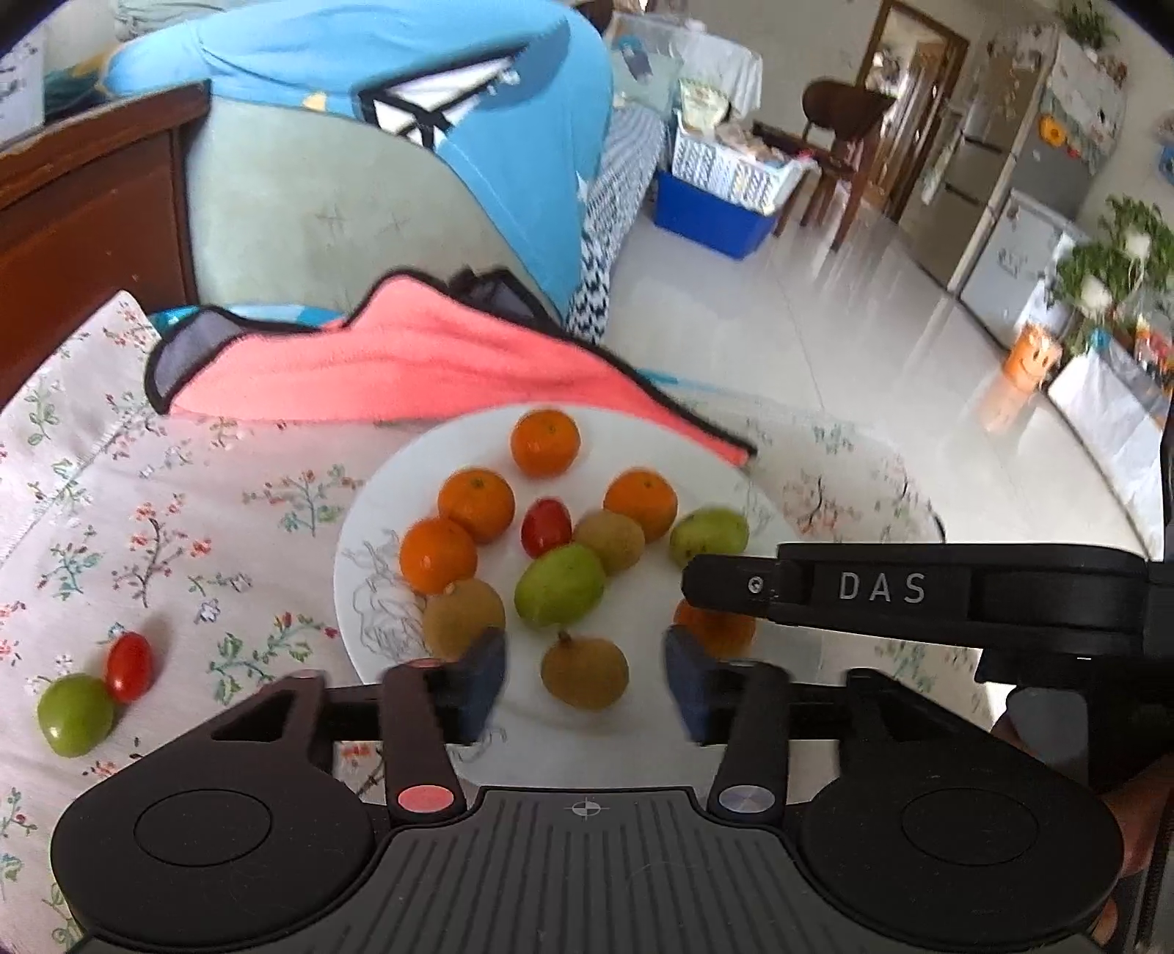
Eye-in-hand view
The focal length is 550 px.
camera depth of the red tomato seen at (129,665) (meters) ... 0.142
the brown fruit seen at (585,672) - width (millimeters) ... 30
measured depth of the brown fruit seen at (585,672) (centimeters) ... 17.9
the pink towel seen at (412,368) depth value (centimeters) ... 27.8
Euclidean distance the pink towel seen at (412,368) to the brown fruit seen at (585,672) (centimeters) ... 18.9
